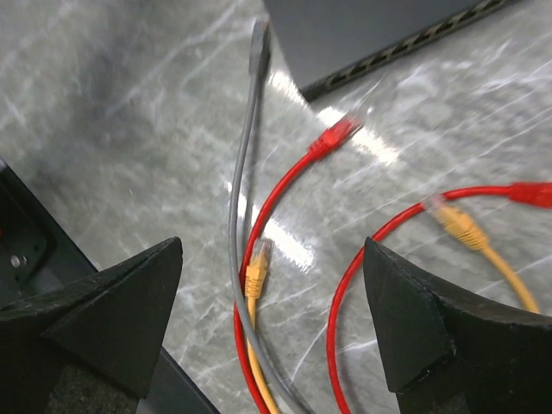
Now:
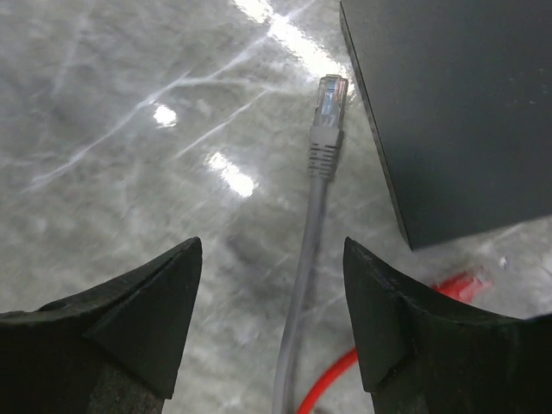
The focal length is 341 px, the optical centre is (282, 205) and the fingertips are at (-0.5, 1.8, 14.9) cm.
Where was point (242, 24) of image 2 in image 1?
[219, 8]
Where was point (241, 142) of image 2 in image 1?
[217, 68]
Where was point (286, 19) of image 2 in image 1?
[239, 2]
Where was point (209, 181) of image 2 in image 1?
[200, 94]
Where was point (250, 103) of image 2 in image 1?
[222, 47]
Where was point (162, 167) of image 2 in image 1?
[175, 91]
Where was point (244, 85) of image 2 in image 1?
[219, 38]
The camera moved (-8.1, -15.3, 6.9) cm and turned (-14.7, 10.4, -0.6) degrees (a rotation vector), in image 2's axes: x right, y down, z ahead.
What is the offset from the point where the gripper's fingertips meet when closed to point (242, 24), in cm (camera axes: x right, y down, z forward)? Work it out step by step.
Match in image 1: (219, 8)
Lens distortion: small
With the camera's turn undone = (219, 8) rotated by (14.7, -10.4, 0.6) degrees = (132, -152)
Parallax in y = -152 − 24 = -176 px
Pixels from centre = -152 − 205 = -357 px
Depth = (focal length × move down − pixels from centre × move ahead) / parallax = (341 × (-15.3) − (-357) × 6.9) / (-176) = (-5217.3 − (-2463.3)) / (-176) = -2754 / (-176) = 15.6 cm
Right of the camera = (x − centre x) × depth / focal length = (242 − 282) × 15.6 / 341 = -1.8 cm
Down from the camera = (y − centre y) × depth / focal length = (24 − 205) × 15.6 / 341 = -8.3 cm
Offset = (right, down, depth) − fingertips = (-1.8, -8.3, 15.6) − (-0.5, 1.8, 14.9) = (-1.3, -10.1, 0.7) cm
Would closing now pinch that exact spot? no
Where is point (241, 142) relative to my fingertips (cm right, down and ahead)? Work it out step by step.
Match in image 1: (217, 68)
Lens distortion: small
With the camera's turn undone = (217, 68) rotated by (14.7, -10.4, 0.6) degrees = (135, -62)
Parallax in y = -62 − 142 = -204 px
Pixels from centre = -62 − 205 = -267 px
Depth = (focal length × move down − pixels from centre × move ahead) / parallax = (341 × (-15.3) − (-267) × 6.9) / (-204) = (-5217.3 − (-1842.3)) / (-204) = -3375 / (-204) = 16.5 cm
Right of the camera = (x − centre x) × depth / focal length = (241 − 282) × 16.5 / 341 = -2.0 cm
Down from the camera = (y − centre y) × depth / focal length = (142 − 205) × 16.5 / 341 = -3.0 cm
Offset = (right, down, depth) − fingertips = (-2.0, -3.0, 16.5) − (-0.5, 1.8, 14.9) = (-1.5, -4.8, 1.6) cm
Would closing now pinch that exact spot? no
